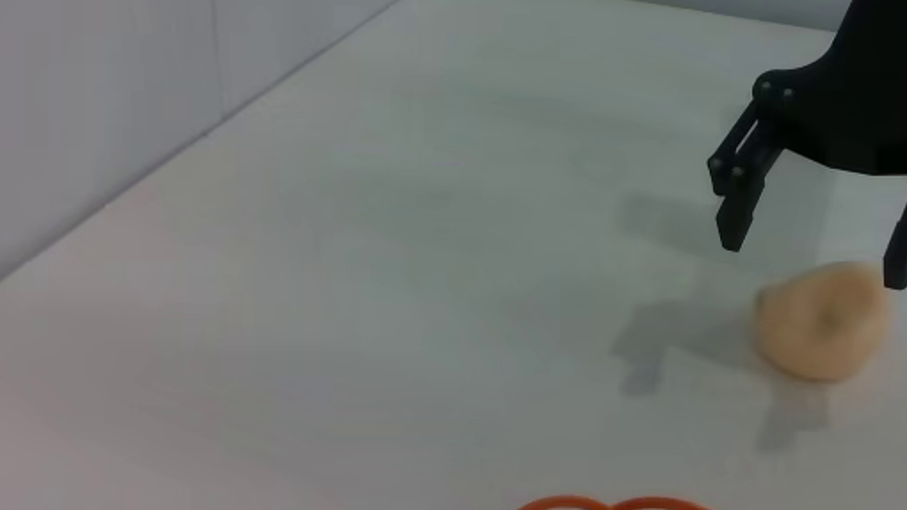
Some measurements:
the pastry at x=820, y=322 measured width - 6.4 centimeters
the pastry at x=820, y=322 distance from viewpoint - 50.8 centimeters
